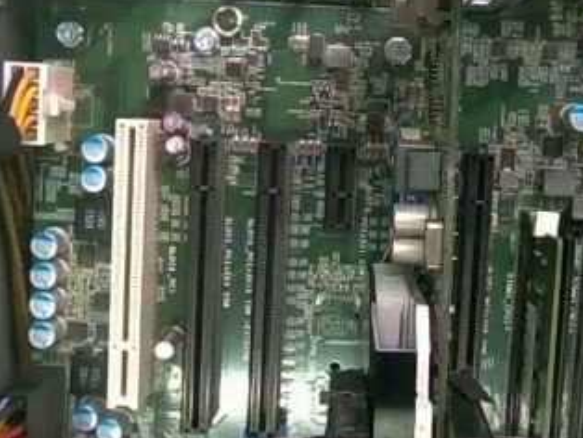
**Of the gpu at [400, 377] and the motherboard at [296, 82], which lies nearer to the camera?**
The gpu is the nearer one.

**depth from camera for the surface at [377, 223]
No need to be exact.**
23 cm or so.

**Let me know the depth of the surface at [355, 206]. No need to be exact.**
About 23 cm from the camera.

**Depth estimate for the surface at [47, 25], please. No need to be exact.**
I'd estimate 23 cm.

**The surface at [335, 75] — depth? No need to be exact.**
Depth: 22 cm.

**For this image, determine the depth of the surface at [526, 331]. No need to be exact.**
I'd say 22 cm.

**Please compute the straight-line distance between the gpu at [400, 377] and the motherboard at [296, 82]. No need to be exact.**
About 12 cm.

